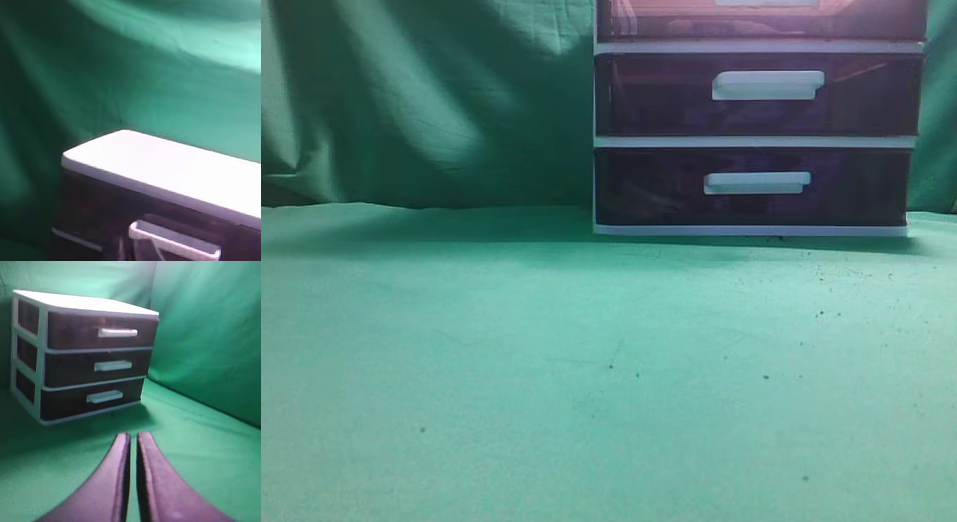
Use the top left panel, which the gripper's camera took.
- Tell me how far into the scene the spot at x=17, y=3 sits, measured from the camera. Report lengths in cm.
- Depth: 77.0 cm.
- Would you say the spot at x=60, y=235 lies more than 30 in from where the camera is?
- no
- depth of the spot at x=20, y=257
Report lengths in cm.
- The camera is 82.1 cm from the spot at x=20, y=257.
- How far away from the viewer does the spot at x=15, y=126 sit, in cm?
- Its depth is about 82.6 cm.
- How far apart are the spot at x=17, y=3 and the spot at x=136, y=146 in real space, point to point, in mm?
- Straight line: 361 mm.
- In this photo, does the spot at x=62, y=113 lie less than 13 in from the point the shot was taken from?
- no
